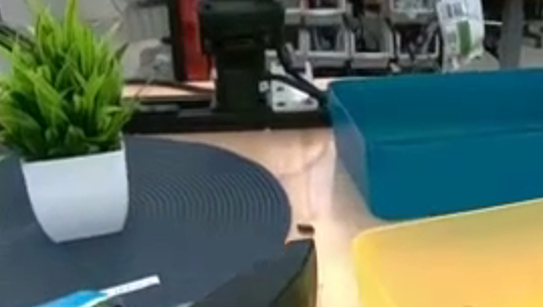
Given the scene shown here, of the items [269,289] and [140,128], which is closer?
[269,289]

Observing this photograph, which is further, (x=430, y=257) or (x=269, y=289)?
(x=430, y=257)

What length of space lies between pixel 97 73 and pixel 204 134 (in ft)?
0.794

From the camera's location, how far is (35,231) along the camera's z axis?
0.526 meters

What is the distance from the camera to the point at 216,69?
0.706 metres

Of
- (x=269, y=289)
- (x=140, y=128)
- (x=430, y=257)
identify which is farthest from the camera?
(x=140, y=128)

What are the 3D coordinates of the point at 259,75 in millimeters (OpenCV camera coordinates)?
(-10, -82, 705)

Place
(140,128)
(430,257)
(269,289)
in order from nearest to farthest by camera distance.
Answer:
(269,289)
(430,257)
(140,128)

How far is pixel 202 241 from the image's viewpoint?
496mm

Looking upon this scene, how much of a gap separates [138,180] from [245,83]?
168 mm

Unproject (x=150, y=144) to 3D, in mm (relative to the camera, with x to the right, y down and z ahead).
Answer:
(-114, -9, 673)

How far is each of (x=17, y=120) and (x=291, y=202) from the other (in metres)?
0.209

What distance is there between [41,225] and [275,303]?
483mm

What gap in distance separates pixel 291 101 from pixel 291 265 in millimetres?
631

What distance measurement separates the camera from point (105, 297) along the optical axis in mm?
393

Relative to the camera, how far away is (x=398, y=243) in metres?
0.376

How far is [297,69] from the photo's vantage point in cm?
73.9

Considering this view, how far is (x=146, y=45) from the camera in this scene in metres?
2.965

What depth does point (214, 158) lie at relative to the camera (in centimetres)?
63.5

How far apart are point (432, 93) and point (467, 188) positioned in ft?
0.578

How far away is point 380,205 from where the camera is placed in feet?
1.642

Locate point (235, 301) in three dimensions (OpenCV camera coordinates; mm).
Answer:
(-4, 18, 82)
